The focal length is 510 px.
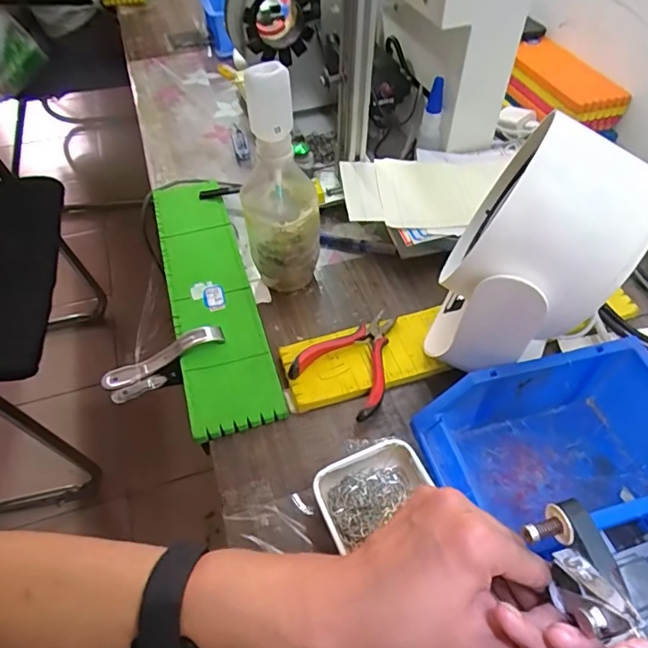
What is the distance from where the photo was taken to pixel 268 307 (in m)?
0.535

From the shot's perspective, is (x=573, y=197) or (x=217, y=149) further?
(x=217, y=149)

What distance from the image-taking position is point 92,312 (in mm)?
1470

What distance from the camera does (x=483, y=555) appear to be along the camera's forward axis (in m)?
0.233

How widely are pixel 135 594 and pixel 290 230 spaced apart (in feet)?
1.013

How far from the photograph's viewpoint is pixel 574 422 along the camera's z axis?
43.3cm

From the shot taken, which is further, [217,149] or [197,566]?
[217,149]

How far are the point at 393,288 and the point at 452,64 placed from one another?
239mm

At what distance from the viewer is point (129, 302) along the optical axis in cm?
160.9

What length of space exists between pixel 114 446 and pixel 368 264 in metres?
1.168

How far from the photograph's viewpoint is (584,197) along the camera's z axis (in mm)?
322

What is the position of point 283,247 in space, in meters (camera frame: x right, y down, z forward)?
(-0.038, -0.073, 0.482)

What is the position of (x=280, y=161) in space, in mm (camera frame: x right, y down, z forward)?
(-37, -140, 436)

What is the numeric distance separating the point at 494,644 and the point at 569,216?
247 mm

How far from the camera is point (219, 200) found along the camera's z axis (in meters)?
0.630

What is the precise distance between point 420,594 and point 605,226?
0.808ft

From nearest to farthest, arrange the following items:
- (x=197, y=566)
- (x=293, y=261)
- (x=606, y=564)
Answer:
1. (x=606, y=564)
2. (x=197, y=566)
3. (x=293, y=261)

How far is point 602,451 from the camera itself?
40.9 centimetres

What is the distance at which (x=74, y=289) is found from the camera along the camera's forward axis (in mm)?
1442

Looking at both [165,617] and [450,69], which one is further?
[450,69]

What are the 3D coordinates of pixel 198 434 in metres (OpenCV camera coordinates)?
(-0.105, 0.092, 0.424)

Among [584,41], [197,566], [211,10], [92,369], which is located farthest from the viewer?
[92,369]

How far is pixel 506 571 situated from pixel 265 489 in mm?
207
